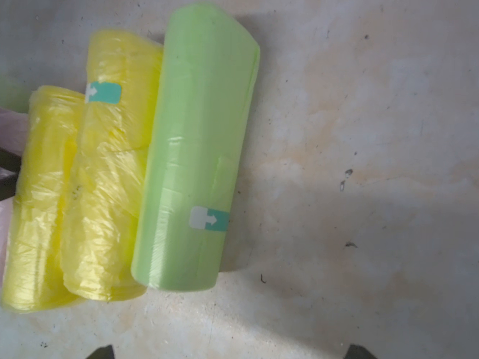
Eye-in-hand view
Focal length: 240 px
Could you tell me the width of the green roll at (211, 59)? (Unit: centimeters) Just the number.

4.5

What is the distance between the camera and the green roll at (211, 59)? (Unit: centimeters) Just the number.

10.9

Which of the separate pink roll at (0, 125) and the yellow roll at (125, 58) is at the front, depth-wise?

yellow roll

